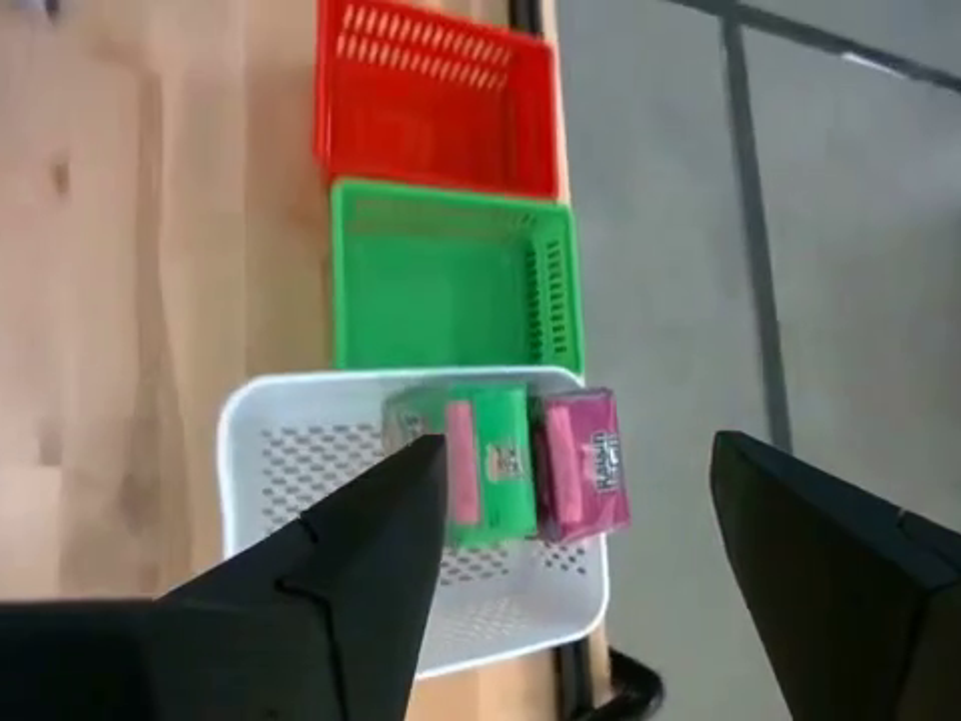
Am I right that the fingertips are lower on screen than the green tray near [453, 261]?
Yes.

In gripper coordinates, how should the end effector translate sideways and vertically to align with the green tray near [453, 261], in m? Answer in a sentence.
The in-plane displacement from the gripper axis to the green tray near [453, 261] amounts to 0.065m to the left and 0.036m down.

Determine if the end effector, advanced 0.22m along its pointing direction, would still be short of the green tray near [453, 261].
Yes.

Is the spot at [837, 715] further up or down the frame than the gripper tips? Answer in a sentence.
The spot at [837, 715] is further down in the frame.

